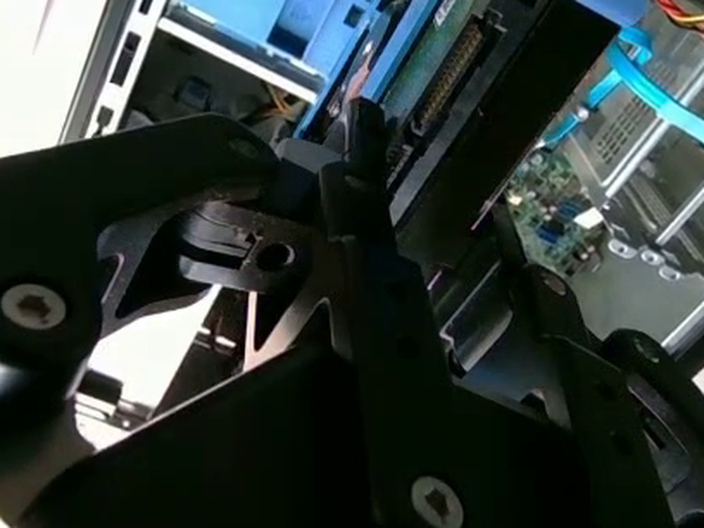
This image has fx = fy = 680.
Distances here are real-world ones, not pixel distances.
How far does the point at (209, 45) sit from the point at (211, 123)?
about 0.194 m

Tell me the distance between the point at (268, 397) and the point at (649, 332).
about 0.396 m

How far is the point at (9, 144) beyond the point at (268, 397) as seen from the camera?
about 0.430 m

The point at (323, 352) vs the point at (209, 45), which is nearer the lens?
the point at (323, 352)

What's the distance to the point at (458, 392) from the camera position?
about 0.089 m

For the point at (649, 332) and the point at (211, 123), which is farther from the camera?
the point at (649, 332)

